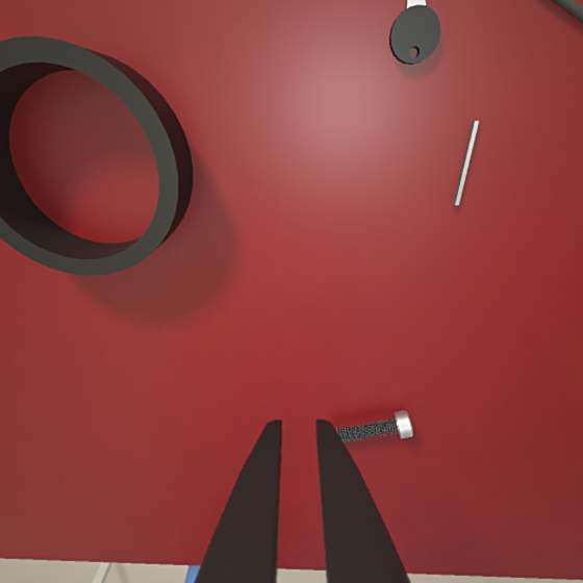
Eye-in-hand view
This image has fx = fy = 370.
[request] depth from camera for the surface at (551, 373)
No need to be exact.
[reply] By my estimate, the surface at (551, 373) is 22 cm from the camera.
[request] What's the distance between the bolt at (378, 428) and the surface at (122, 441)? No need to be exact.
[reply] distance from the bolt at (378, 428) to the surface at (122, 441) is roughly 17 cm
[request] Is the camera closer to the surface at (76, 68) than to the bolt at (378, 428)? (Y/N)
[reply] Y
